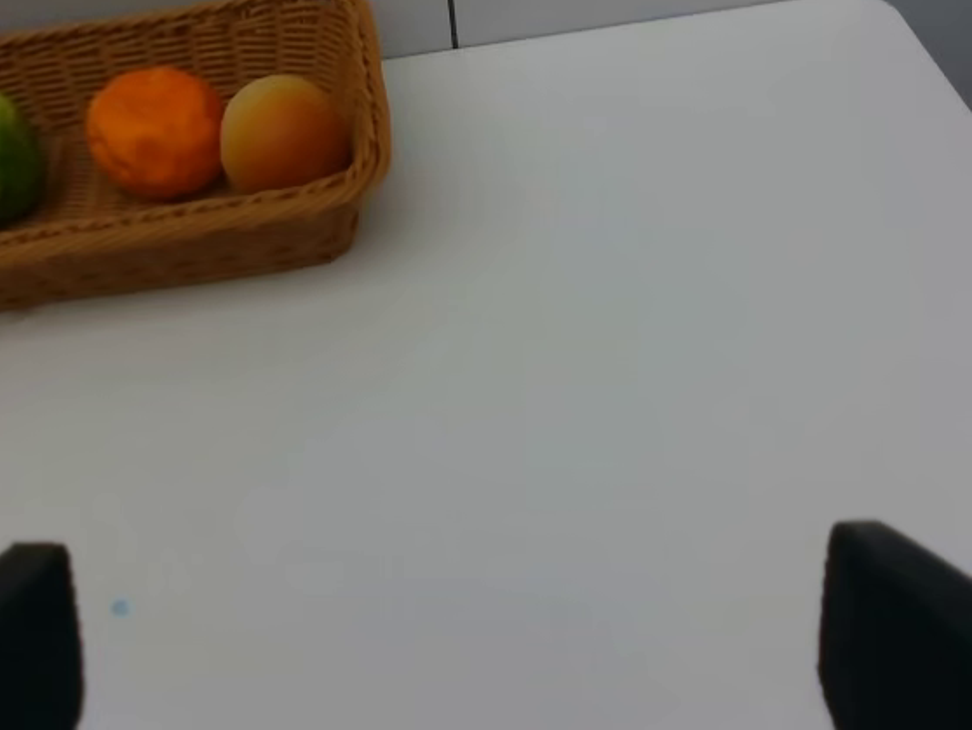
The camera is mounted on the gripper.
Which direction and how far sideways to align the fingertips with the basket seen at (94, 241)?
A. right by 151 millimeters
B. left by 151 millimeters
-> B.
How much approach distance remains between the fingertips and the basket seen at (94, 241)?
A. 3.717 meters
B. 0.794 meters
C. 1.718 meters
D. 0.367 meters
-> D.
